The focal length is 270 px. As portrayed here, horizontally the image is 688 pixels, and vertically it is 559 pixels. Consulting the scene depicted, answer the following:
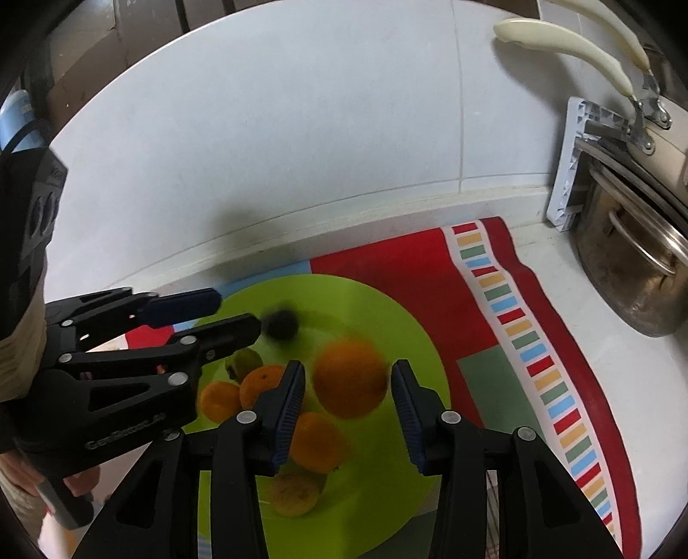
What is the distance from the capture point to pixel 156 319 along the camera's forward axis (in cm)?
12.9

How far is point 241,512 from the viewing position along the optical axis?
0.125 ft

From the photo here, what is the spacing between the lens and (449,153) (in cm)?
20.2

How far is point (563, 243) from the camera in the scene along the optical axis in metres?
0.230

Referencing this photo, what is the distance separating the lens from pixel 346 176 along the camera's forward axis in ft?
0.678

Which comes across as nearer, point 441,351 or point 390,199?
point 441,351

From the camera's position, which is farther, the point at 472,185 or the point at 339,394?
the point at 472,185

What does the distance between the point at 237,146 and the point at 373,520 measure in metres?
0.261

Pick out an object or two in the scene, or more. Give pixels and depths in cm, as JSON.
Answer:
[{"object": "blurred plum", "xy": [280, 323], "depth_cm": 19.1}, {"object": "white tiled wall", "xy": [300, 151], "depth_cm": 18.2}]

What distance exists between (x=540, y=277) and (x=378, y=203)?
0.566 ft

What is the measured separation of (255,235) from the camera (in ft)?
0.742

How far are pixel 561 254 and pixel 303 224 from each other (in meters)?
0.276

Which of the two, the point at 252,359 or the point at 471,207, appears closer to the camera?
the point at 252,359

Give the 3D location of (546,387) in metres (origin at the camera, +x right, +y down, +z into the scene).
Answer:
(0.143, 0.066, 0.142)

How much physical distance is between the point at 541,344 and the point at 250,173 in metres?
0.268

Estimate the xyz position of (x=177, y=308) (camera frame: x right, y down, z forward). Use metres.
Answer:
(-0.106, 0.008, 0.140)

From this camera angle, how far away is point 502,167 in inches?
8.52

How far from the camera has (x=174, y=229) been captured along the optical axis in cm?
20.2
